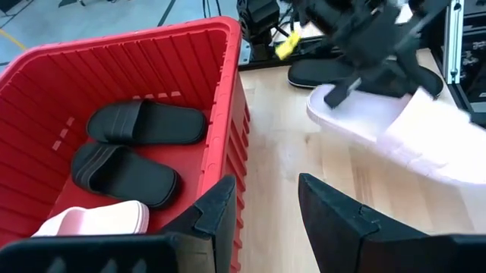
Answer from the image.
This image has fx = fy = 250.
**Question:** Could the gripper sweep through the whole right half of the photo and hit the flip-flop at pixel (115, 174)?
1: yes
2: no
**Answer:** 2

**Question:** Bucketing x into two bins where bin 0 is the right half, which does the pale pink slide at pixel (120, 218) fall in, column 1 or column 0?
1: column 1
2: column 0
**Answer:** 1

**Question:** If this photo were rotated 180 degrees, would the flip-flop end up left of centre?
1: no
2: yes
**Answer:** 1

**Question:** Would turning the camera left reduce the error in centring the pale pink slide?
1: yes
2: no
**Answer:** 1

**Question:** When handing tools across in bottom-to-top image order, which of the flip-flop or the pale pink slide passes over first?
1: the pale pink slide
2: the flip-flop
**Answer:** 1

